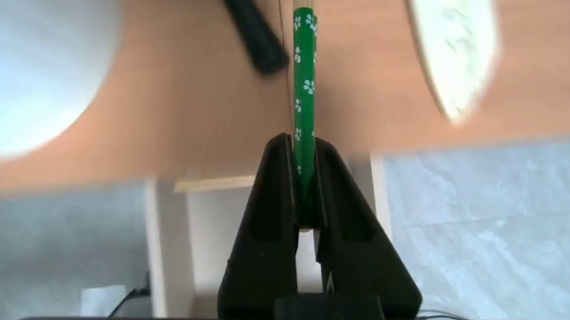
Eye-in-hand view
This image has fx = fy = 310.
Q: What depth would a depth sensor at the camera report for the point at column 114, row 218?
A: 97 cm.
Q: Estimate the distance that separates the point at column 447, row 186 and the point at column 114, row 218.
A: 102 cm.
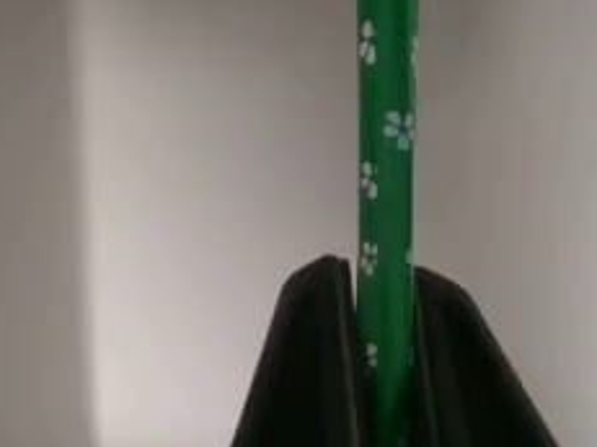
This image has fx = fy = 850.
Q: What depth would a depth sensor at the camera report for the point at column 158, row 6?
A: 21 cm.
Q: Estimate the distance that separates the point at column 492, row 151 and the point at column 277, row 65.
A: 6 cm.
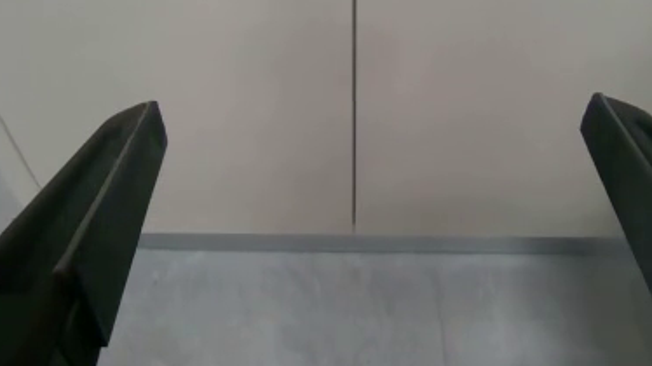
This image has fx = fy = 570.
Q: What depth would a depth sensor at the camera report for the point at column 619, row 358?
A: 75 cm.
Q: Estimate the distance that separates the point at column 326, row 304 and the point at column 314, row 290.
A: 3 cm.
